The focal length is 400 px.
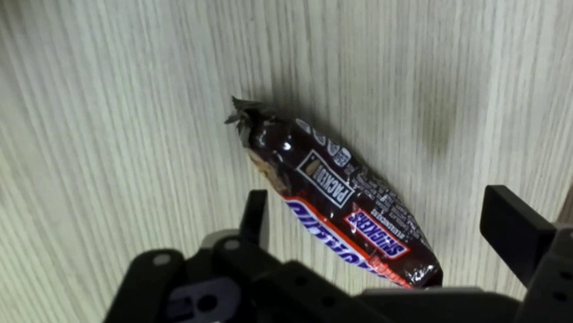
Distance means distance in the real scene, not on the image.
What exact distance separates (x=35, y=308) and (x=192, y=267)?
18.8cm

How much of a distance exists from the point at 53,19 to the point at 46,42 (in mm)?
11

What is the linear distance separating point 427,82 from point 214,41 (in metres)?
0.092

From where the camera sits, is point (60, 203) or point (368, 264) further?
point (60, 203)

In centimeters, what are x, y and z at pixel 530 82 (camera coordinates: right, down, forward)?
(10.5, -3.4, 16.7)

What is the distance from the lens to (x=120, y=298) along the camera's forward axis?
93 millimetres

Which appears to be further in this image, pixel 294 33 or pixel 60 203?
pixel 60 203

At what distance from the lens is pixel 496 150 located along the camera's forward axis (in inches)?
7.15

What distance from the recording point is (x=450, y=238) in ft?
0.672

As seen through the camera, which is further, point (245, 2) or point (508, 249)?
point (245, 2)

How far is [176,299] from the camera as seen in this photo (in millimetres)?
101

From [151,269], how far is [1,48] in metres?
0.134

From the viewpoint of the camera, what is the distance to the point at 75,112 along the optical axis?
184 mm

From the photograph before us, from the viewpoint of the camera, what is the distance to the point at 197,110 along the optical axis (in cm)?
18.1

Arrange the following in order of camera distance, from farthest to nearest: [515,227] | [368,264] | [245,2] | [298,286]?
[368,264] > [245,2] > [515,227] > [298,286]

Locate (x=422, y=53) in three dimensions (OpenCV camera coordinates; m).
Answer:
(0.057, -0.045, 0.164)

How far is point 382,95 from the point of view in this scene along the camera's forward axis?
0.173 metres

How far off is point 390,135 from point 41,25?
15.6 centimetres

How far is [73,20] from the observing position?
166 millimetres

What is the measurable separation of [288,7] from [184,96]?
0.060 meters

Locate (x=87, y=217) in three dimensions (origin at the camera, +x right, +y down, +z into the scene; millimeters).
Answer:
(-103, 29, 210)

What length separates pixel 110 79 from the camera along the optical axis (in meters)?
0.176

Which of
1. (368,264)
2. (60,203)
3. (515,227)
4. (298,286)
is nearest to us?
(298,286)
